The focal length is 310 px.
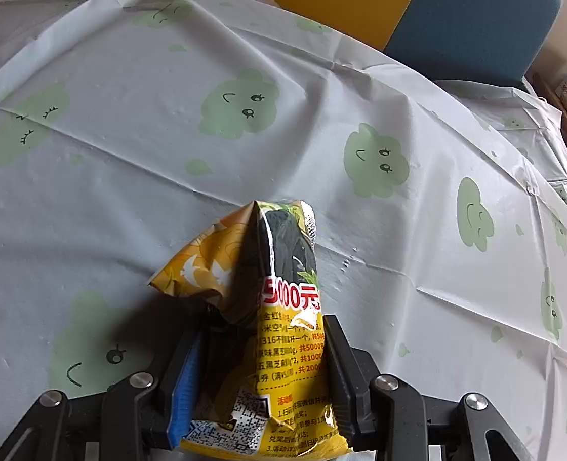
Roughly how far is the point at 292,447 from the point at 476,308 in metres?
0.15

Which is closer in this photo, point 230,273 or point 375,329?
point 230,273

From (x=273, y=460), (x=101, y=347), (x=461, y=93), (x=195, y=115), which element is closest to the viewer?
(x=273, y=460)

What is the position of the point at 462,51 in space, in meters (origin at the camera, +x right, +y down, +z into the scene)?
(0.469, -0.461, 0.607)

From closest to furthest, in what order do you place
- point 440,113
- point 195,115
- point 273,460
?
point 273,460, point 195,115, point 440,113

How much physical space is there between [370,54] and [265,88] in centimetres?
14.9

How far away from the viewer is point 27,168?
0.12 metres

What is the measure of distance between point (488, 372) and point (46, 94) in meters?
0.33

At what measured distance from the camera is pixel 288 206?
11.2 centimetres

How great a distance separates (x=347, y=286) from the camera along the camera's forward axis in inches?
5.74

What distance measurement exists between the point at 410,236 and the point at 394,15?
728mm

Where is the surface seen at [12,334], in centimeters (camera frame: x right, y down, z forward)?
(-11.1, 4.2, 8.6)

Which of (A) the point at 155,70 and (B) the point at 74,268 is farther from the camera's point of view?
(A) the point at 155,70

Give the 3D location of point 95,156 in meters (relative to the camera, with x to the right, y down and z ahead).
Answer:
(-0.095, -0.039, 0.135)

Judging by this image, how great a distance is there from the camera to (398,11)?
23.57 inches

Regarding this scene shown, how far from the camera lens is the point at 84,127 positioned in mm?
140

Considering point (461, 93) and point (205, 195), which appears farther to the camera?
point (461, 93)

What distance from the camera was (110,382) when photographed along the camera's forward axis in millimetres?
95

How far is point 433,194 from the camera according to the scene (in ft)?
0.65

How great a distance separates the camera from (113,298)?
110mm

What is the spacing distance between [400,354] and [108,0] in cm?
36.9

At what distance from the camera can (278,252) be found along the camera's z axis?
3.88 inches

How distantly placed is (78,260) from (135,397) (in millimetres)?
75
